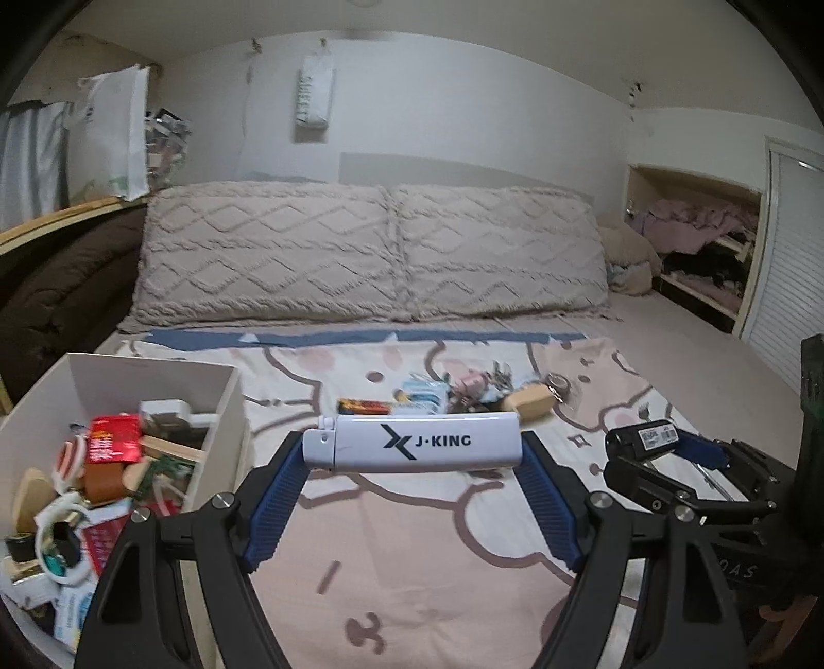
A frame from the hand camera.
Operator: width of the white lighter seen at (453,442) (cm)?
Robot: Approximately 1.9 cm
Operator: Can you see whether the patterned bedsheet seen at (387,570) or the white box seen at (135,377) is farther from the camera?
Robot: The white box
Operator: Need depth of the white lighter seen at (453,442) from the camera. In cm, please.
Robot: Approximately 10.3 cm
